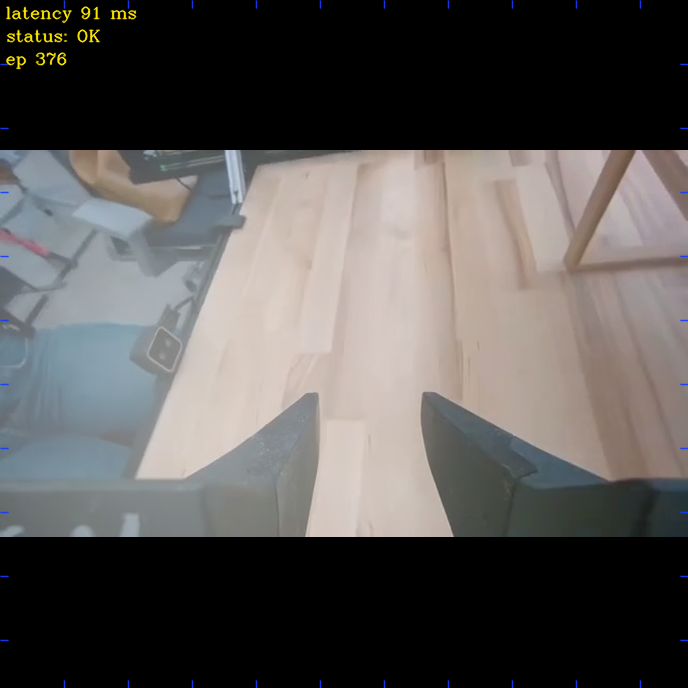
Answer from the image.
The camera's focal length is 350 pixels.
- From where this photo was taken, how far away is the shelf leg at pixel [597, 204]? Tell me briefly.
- 32.4 centimeters, roughly.
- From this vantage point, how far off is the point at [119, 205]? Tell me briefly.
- Depth: 96.8 centimeters.
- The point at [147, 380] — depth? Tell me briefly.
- Depth: 58.5 centimeters.
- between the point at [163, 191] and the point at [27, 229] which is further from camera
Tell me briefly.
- It's the point at [27, 229].
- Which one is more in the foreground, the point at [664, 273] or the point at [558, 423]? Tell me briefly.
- It looks like the point at [558, 423] is nearer.
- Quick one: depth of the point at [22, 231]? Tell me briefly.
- The depth is 238.8 centimeters.
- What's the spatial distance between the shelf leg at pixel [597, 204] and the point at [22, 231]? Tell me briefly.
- Close to 328.2 centimeters.
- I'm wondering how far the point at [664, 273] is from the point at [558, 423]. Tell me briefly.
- Roughly 21.6 centimeters in a straight line.
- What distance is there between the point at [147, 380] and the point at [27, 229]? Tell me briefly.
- Close to 277.4 centimeters.
